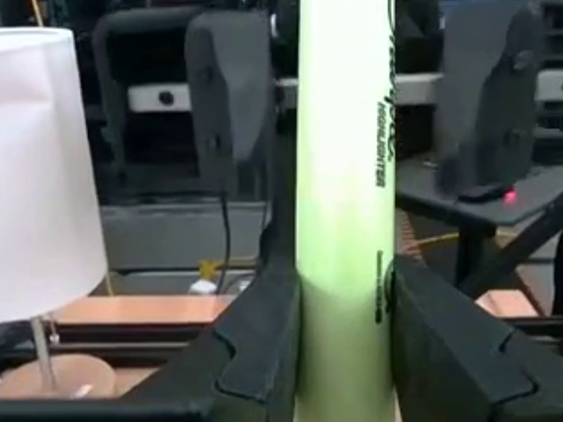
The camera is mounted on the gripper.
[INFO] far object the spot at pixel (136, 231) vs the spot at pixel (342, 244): The spot at pixel (136, 231).
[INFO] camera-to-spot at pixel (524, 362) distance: 7 centimeters.
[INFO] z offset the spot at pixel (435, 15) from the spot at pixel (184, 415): 17 centimeters.
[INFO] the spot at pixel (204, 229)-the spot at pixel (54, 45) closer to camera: The spot at pixel (54, 45).
